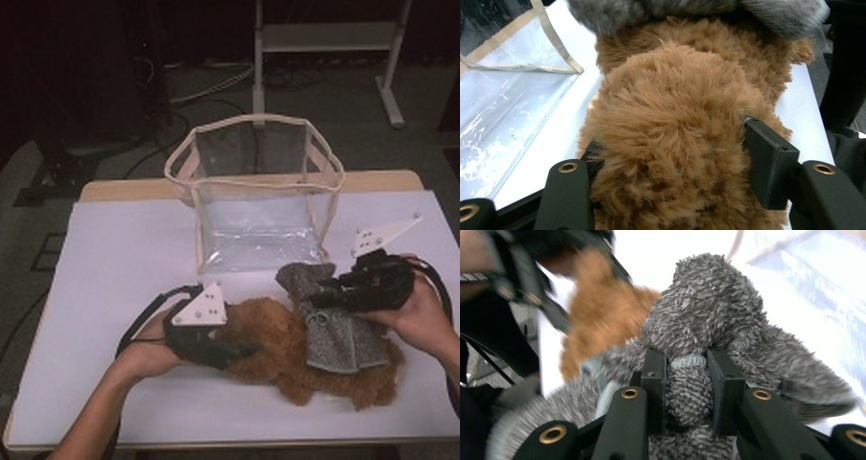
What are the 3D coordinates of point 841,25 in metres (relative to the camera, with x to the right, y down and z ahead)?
(0.269, -0.133, 0.308)

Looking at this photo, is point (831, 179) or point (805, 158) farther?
point (805, 158)

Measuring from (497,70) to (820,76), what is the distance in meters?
1.371

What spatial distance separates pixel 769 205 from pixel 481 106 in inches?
13.80

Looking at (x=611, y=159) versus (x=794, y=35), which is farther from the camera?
(x=794, y=35)

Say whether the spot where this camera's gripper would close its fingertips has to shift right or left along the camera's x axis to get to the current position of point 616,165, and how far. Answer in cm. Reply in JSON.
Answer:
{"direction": "left", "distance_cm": 2.6}

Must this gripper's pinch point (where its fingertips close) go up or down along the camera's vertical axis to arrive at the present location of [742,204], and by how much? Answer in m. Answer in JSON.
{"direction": "down", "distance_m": 0.029}

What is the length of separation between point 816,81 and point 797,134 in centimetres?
114.6

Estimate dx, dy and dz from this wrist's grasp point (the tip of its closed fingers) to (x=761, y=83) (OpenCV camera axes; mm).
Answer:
(58, -29, 30)

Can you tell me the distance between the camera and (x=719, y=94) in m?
0.089

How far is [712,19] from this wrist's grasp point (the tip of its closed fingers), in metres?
0.087

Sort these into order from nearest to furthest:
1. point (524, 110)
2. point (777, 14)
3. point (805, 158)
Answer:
point (777, 14) < point (805, 158) < point (524, 110)

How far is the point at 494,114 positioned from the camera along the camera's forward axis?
0.870 ft

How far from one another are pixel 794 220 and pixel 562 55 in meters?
0.293

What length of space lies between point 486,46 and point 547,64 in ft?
0.417

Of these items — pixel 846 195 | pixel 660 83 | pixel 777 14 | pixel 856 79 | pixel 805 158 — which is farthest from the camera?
pixel 856 79

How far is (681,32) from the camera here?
144 millimetres

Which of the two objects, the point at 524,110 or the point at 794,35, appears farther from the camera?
the point at 524,110

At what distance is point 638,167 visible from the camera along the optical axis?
0.071 metres

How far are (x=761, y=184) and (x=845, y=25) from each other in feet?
1.194

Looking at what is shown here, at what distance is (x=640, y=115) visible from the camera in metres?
0.079

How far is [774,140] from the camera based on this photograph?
0.074 metres

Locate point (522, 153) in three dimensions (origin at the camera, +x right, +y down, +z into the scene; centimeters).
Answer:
(-15.2, 4.3, 22.3)

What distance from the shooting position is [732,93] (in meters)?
0.093

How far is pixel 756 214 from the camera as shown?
0.083m

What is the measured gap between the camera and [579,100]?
0.868ft

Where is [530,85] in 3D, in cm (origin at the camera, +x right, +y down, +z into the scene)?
(-18.7, -4.1, 29.3)
